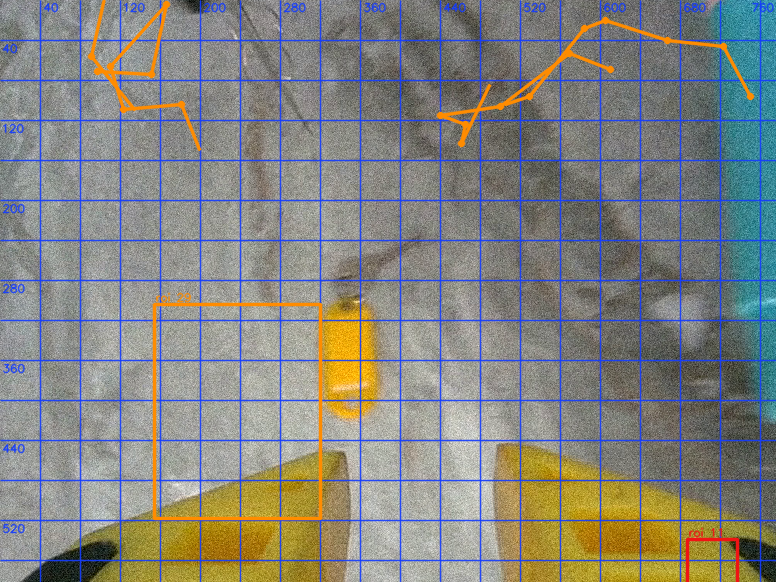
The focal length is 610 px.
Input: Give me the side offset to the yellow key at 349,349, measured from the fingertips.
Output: Just about 2.7 centimeters left.
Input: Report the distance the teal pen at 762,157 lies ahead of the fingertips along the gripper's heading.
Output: 13.9 centimeters forward.
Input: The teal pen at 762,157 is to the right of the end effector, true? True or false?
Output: True.
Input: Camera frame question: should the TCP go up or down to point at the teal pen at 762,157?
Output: In the picture, up.
